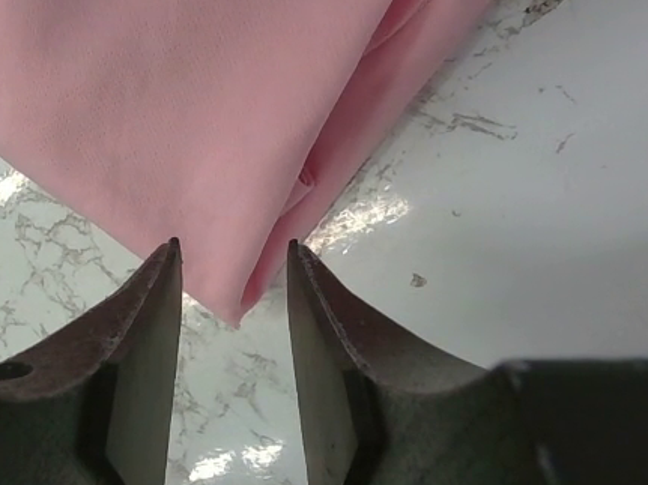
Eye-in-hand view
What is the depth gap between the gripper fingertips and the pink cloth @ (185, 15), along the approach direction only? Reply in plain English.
The remaining forward travel before the fingers are even with the pink cloth @ (185, 15) is 2.8 inches.
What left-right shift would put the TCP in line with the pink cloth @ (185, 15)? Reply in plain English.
Seen from the wrist camera, the pink cloth @ (185, 15) is offset from the fingertips by 0.6 inches to the left.
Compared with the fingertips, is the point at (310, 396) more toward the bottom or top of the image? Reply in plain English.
The point at (310, 396) is closer to the bottom edge than the fingertips.
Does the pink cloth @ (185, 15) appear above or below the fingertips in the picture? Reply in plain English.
In the picture, the pink cloth @ (185, 15) is above the fingertips.
